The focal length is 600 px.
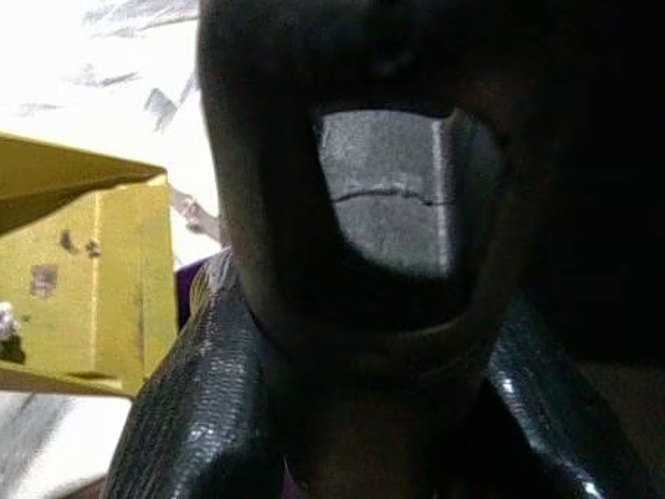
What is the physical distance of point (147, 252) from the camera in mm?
614

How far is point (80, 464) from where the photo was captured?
0.872 metres

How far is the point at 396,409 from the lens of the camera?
2.32 inches

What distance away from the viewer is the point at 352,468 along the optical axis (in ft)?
0.225

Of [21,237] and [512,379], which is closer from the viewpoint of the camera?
[512,379]

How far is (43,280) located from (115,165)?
0.150 meters

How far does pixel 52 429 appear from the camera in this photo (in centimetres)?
90.8

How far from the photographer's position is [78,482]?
0.855 metres

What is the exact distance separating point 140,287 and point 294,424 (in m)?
0.560

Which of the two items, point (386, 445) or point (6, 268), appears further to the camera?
point (6, 268)

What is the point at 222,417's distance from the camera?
6.1 centimetres

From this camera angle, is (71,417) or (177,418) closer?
(177,418)

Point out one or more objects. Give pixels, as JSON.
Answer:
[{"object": "broom handle", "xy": [350, 153]}]

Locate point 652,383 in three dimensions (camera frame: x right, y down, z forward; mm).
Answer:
(531, 223, 1045)

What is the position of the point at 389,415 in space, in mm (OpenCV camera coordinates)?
(5, 16, 59)

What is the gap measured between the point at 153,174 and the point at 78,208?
3.58 inches

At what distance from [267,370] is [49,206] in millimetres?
641

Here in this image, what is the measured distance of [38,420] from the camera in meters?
0.916
